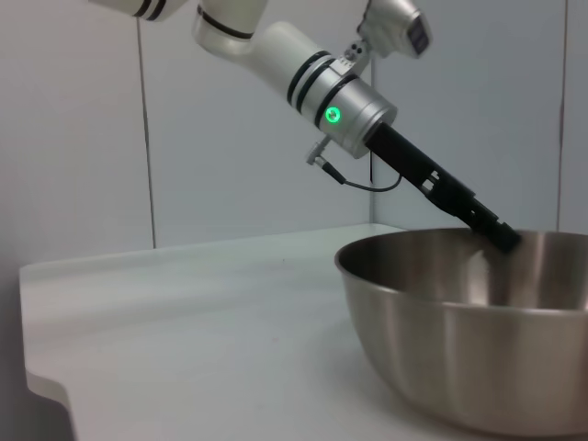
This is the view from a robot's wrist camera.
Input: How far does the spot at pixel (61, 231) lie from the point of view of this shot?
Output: ~0.797 metres.
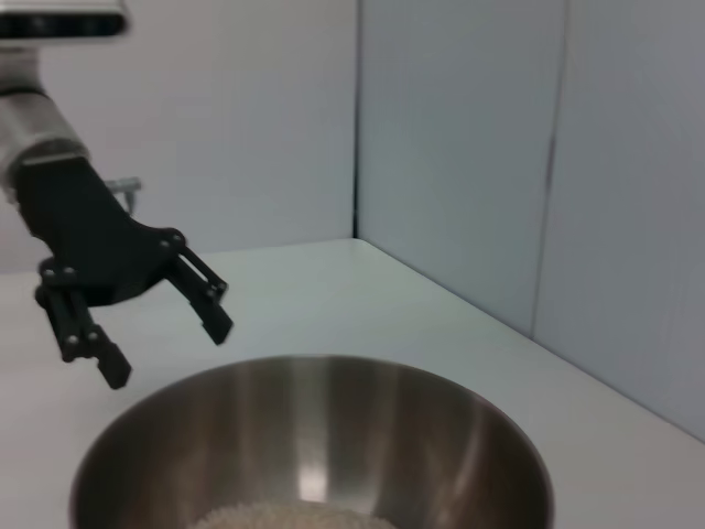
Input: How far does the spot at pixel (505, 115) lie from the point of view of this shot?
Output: ~0.675 metres.
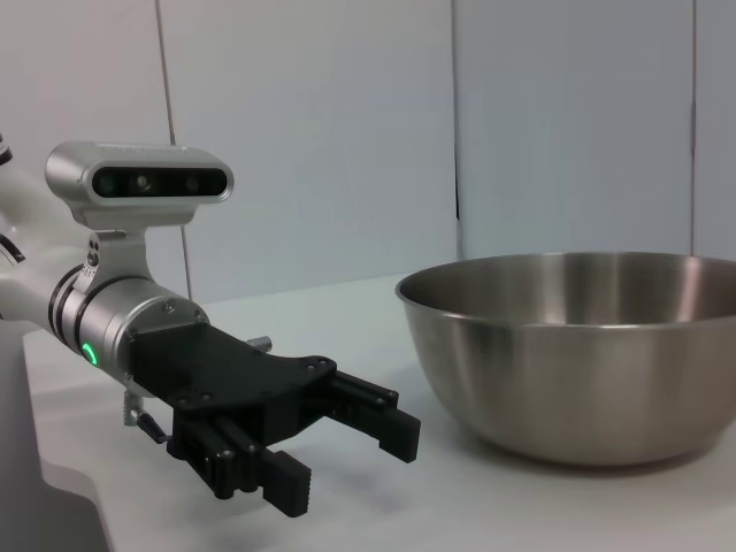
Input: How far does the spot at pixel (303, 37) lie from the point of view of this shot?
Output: ~0.885 metres.
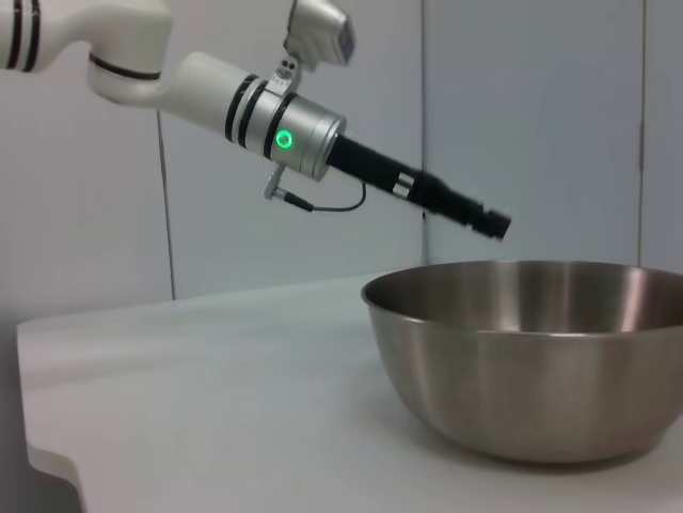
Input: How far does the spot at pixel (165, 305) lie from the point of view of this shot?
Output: ~0.836 metres.
